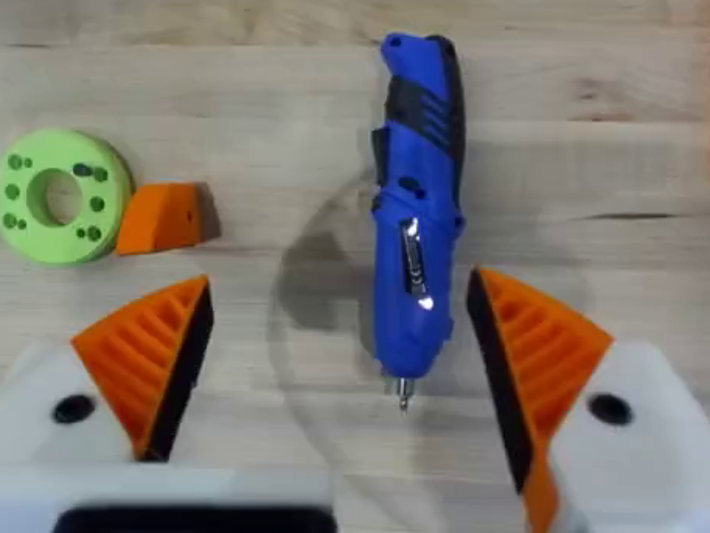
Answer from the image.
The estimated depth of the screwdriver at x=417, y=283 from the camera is 12.9 in.
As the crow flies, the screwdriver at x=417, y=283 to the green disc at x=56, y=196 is 9.7 in.
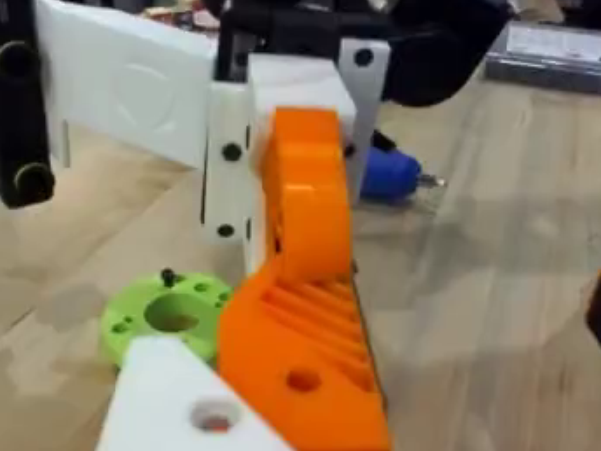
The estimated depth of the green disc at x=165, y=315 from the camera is 16.2 in.
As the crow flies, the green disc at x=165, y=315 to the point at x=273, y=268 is 9.7 in.
